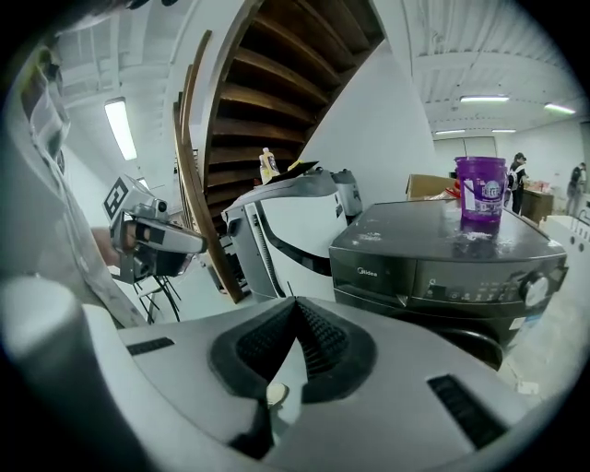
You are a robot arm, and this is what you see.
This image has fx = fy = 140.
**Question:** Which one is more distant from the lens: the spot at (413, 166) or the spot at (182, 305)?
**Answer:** spot at (182, 305)

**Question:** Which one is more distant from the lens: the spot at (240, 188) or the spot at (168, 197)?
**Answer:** spot at (168, 197)

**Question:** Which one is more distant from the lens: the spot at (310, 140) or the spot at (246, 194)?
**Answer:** spot at (310, 140)

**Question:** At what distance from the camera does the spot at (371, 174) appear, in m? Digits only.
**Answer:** 1.36

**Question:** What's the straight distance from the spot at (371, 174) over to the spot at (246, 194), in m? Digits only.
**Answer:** 1.34

